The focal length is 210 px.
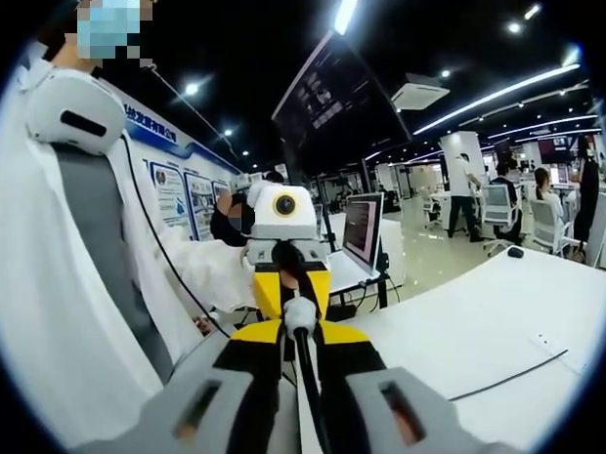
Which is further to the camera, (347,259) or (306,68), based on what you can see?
(347,259)

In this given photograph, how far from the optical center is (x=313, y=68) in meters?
0.49

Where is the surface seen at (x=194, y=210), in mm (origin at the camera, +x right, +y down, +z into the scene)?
(-1421, -223, 2445)

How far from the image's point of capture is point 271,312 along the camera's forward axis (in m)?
0.16

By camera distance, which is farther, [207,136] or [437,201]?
[437,201]

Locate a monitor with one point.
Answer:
(362,230)

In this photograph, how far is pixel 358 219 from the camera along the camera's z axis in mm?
736

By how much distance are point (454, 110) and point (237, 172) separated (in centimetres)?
529.7

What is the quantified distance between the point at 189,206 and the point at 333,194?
10.726 ft

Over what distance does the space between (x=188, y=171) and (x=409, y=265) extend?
3.31m

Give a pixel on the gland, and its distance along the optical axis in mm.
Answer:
(300, 311), 124 mm

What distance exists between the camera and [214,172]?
3.35 m

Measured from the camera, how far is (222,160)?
3.75 metres

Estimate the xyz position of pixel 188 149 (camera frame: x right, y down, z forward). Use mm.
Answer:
(-1608, -1089, 2421)

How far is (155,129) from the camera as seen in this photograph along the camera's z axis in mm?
1707

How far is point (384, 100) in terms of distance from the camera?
0.38m

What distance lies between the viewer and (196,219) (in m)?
2.45

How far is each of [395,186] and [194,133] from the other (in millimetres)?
4963

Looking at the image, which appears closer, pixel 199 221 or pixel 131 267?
pixel 131 267

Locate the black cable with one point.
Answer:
[310, 387]
